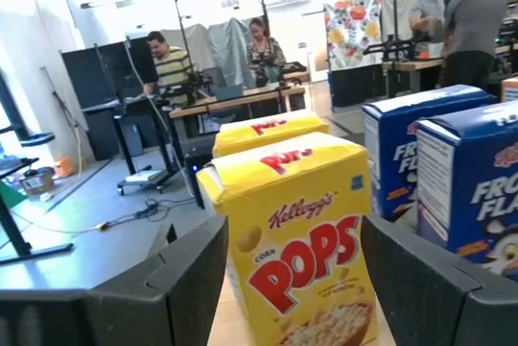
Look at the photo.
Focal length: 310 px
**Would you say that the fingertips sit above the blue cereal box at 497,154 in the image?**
No

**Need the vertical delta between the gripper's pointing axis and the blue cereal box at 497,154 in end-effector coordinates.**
Up 0.019 m

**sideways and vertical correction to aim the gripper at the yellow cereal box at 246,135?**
Left 0.026 m, up 0.012 m

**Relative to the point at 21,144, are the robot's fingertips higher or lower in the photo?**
Lower

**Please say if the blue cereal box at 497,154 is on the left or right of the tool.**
Right

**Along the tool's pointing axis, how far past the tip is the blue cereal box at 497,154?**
0.031 m

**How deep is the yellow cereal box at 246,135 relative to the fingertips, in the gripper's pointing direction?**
0.098 m

